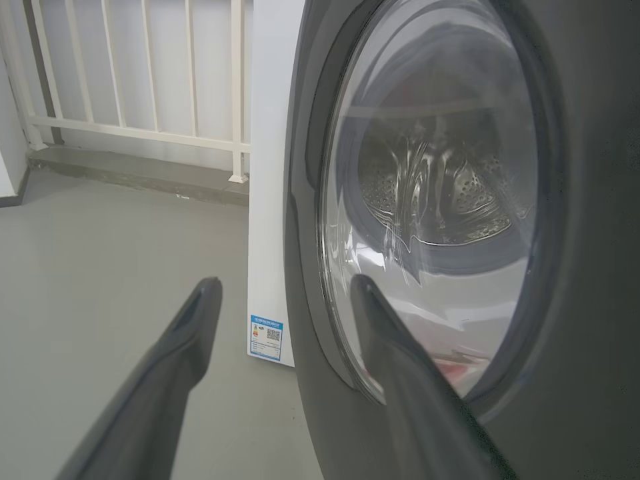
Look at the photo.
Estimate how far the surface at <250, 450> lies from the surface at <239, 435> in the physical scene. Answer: approx. 1.4 inches
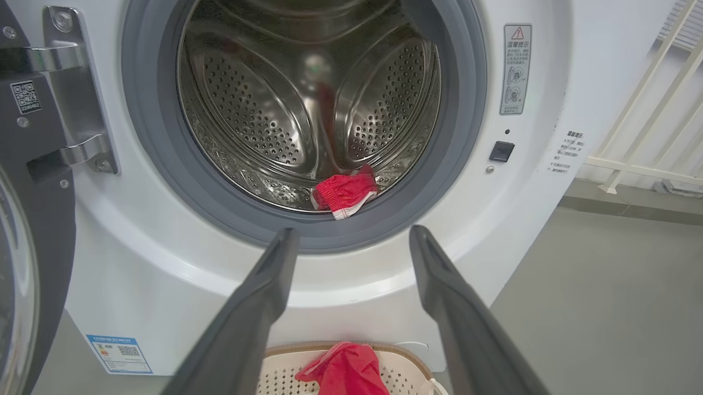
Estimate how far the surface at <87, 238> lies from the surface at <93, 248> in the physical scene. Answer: approx. 0.5 inches
